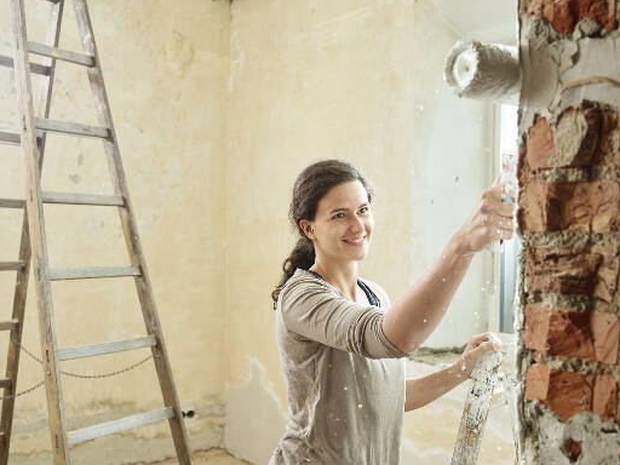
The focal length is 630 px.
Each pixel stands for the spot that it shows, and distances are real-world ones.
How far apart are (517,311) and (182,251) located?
3241 millimetres

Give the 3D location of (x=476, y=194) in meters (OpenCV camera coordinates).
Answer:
(0.76, -0.17, 2.83)

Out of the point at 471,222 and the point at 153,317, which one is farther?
the point at 153,317

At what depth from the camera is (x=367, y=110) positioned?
9.91ft

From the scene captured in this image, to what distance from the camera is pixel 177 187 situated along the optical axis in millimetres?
3985

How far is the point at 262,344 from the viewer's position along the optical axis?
3.78 metres

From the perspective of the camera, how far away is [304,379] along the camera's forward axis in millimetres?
1482

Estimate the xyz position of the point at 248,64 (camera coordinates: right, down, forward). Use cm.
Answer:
(-38, -105, 394)

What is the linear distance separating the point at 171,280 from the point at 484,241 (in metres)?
3.20

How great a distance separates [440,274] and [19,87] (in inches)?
68.4

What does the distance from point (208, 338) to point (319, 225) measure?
2.70 metres

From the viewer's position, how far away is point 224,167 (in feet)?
13.7

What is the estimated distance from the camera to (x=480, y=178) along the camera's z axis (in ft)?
9.27

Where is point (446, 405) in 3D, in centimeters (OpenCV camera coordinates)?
(58, 73, 261)

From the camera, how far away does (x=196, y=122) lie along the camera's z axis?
4044mm

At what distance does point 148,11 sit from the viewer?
3863 mm

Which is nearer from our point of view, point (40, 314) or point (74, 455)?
point (40, 314)

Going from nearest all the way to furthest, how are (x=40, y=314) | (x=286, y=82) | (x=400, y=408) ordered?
(x=400, y=408) < (x=40, y=314) < (x=286, y=82)

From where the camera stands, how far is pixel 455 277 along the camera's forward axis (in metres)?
1.04

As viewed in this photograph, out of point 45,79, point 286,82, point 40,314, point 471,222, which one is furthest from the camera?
point 286,82

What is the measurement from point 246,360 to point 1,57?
7.35 ft

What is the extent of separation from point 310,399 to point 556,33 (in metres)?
0.96

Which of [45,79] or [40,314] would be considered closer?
[40,314]
